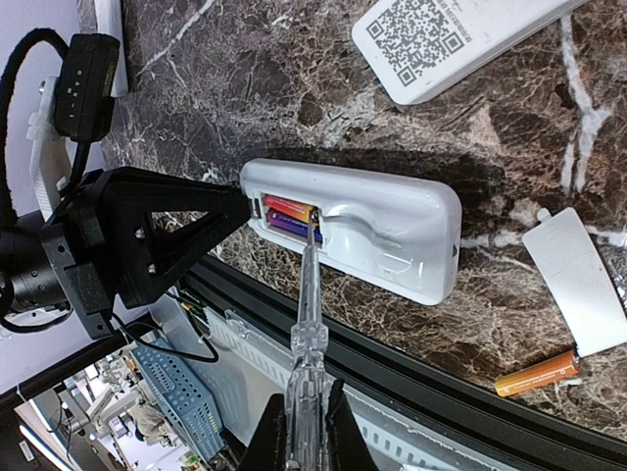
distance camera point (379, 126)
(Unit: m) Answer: 0.135 m.
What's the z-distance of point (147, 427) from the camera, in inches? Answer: 105.2 in.
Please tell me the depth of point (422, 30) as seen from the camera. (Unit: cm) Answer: 8.5 cm.
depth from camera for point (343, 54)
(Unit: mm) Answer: 131 mm.
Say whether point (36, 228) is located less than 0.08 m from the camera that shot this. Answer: No.
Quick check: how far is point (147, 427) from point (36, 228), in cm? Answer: 344.1 cm.
